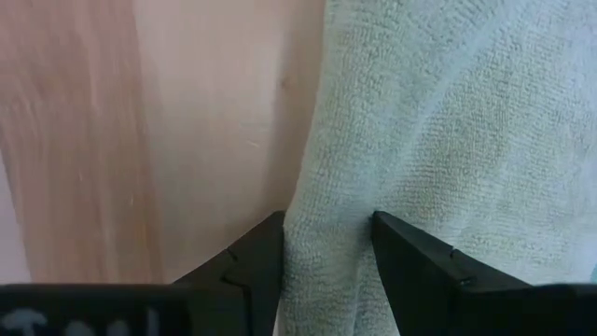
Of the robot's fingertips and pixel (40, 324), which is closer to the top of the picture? The robot's fingertips are nearer the top of the picture than pixel (40, 324).
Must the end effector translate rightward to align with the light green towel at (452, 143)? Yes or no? Yes.
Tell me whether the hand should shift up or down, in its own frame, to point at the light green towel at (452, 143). Go up.
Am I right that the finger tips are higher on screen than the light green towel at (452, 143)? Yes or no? No.
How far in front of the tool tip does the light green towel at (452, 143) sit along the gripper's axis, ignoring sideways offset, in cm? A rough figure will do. It's 1 centimetre.
